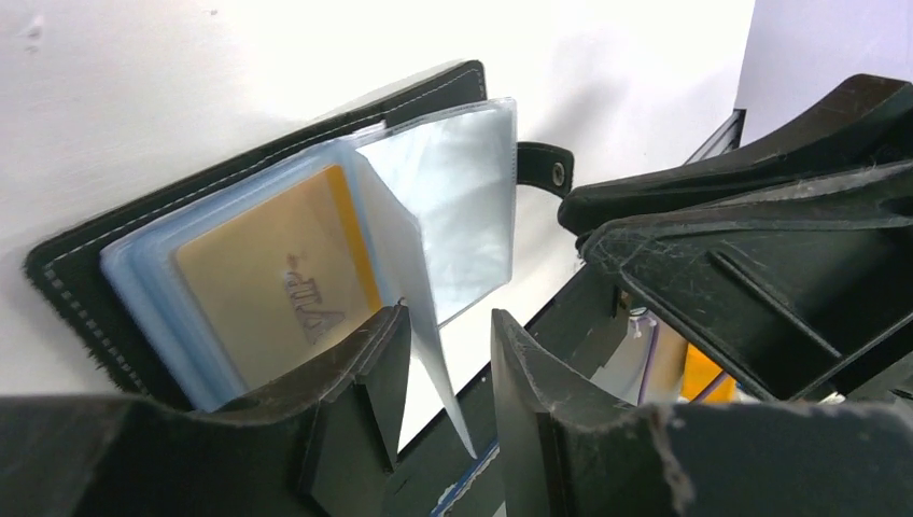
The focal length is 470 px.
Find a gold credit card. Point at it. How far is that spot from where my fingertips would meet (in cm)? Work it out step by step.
Where the fingertips would meet: at (448, 316), depth ≈ 14.9 cm
Gold credit card: at (277, 274), depth ≈ 13.6 cm
Ahead = object depth - fingertip depth = 13.6 - 14.9 = -1.3 cm
Right of the fingertips ≈ -4.9 cm
Down from the fingertips ≈ -1.4 cm
Total distance = sqrt(ahead^2 + right^2 + down^2) = sqrt((-1.3)^2 + (-4.9)^2 + (-1.4)^2) = 5.3 cm
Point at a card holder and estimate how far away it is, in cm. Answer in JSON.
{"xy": [65, 275], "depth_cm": 10.0}
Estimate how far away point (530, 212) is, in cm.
26.0
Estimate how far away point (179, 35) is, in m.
0.11
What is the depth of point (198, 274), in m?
0.12
